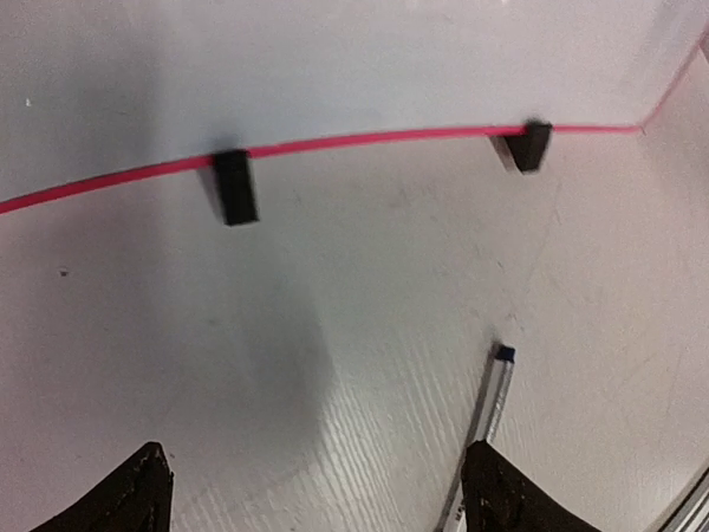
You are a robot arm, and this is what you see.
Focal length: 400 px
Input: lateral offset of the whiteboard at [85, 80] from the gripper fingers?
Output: Left by 7.7 centimetres.
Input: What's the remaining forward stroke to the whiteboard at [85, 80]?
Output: About 5.9 centimetres.
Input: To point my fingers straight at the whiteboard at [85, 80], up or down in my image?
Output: Up.
